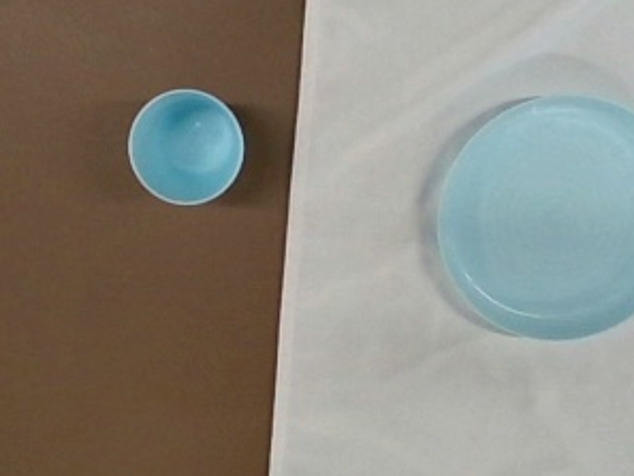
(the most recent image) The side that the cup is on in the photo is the left.
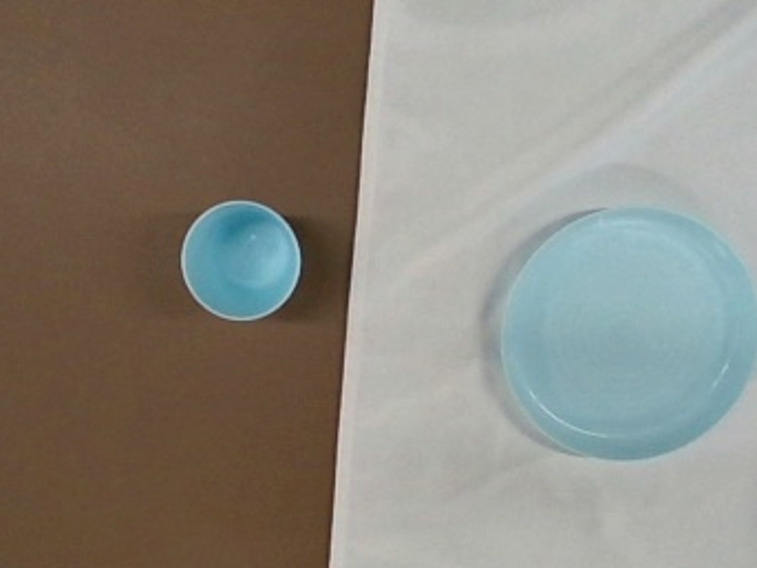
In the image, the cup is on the left.
